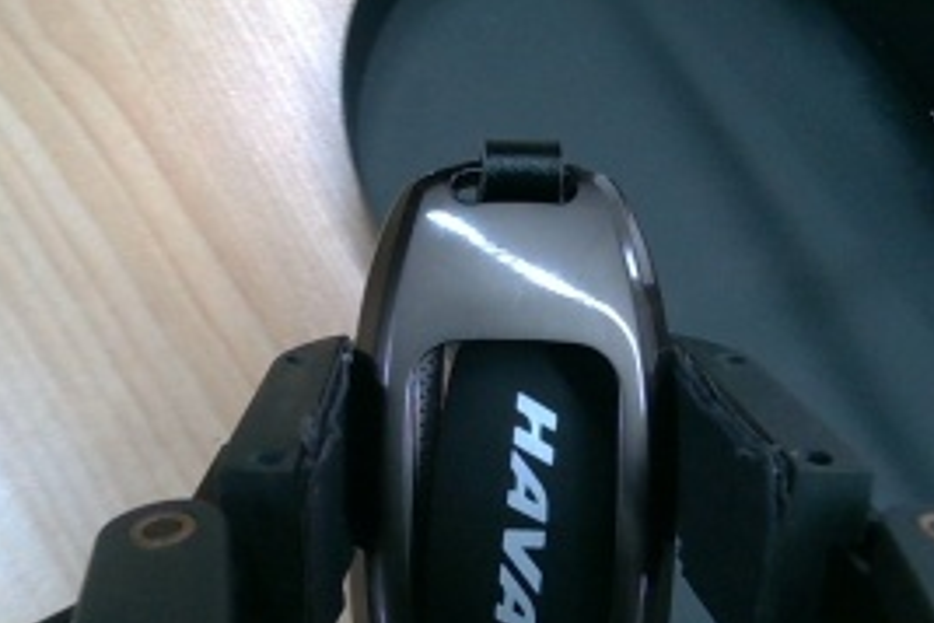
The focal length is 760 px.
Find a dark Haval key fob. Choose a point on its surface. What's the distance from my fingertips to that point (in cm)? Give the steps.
Where the fingertips would meet: at (503, 397), depth ≈ 11.2 cm
Dark Haval key fob: at (512, 575), depth ≈ 8.7 cm
Forward = object depth − fingertip depth = 8.7 − 11.2 = -2.5 cm
Right of the fingertips ≈ -0.1 cm
Down from the fingertips ≈ 1.9 cm
Straight-line distance = √(forward² + right² + down²) = √((-2.5)² + (-0.1)² + 1.9²) = 3.1 cm
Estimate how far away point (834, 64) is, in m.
0.21
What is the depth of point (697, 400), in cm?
8.4
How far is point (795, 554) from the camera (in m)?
0.07
